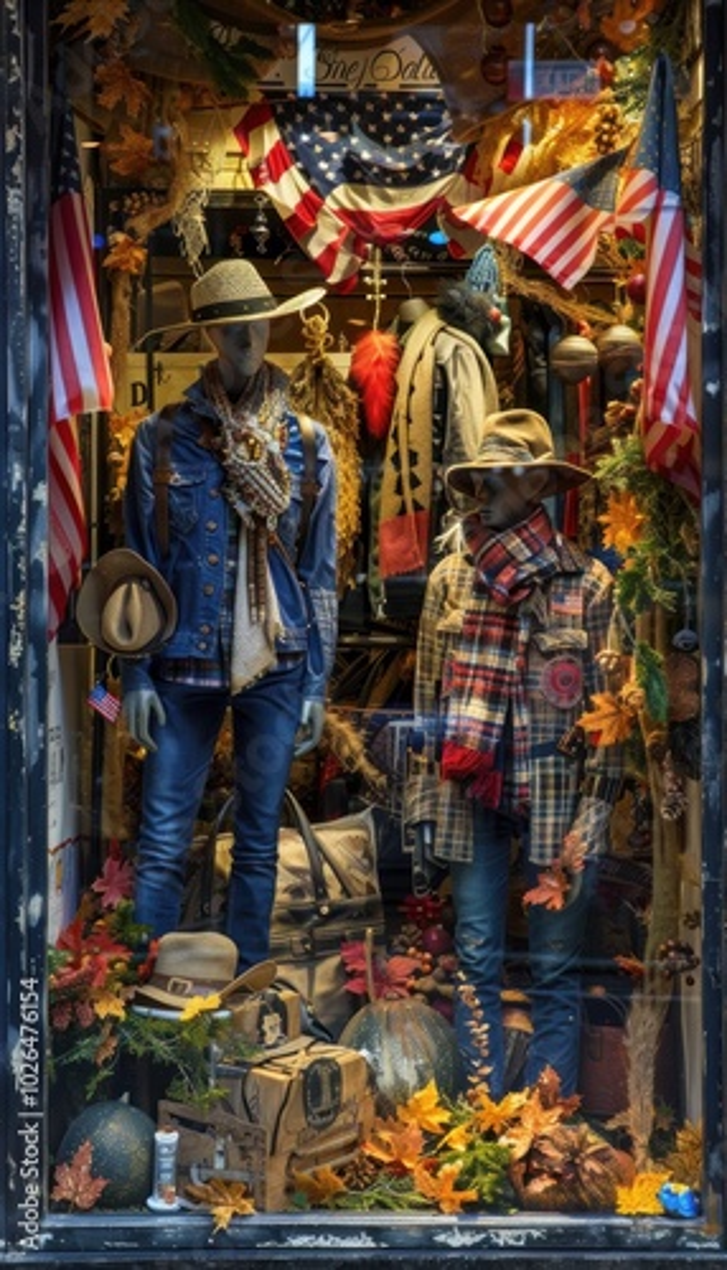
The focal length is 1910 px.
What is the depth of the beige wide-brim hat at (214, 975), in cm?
472.7
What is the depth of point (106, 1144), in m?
4.590
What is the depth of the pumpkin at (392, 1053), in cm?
479.3
